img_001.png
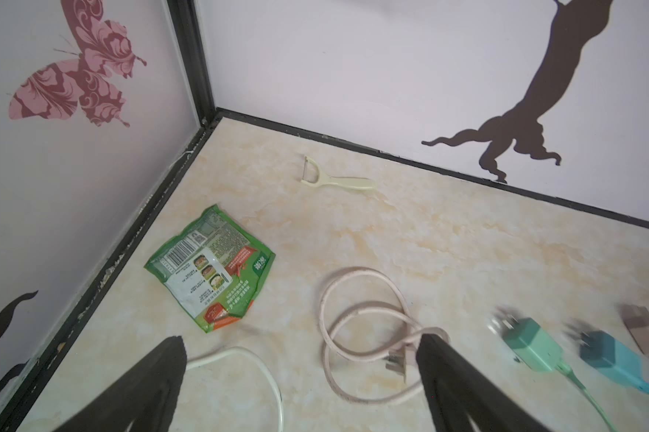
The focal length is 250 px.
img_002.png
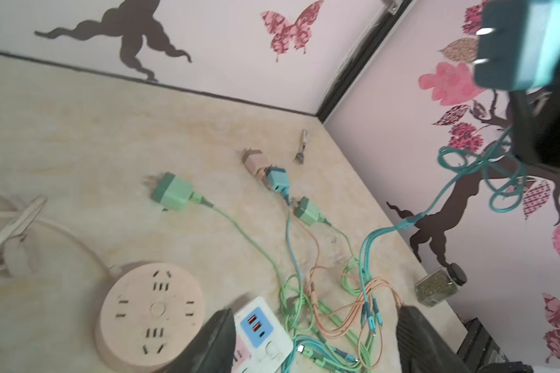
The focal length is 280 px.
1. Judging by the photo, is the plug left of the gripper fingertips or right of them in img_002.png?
left
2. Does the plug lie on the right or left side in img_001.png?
right
